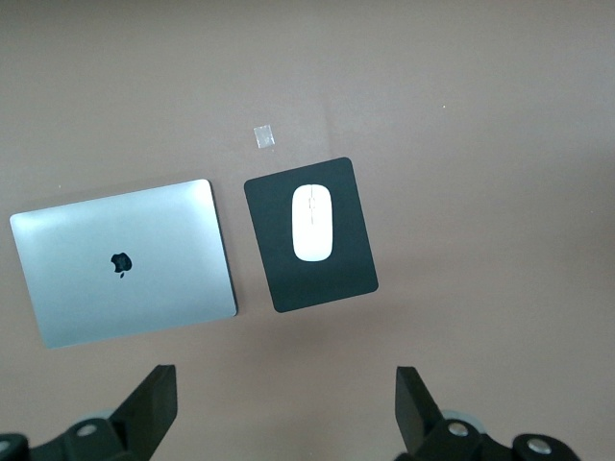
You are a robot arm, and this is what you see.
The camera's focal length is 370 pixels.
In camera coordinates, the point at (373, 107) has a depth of 0.541 metres.
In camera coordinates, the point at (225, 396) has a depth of 0.596 metres.
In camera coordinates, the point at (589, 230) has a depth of 0.561 metres.
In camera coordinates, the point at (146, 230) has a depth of 0.554 metres.
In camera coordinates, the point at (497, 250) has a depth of 0.566 metres.
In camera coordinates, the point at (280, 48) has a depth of 0.530 metres.
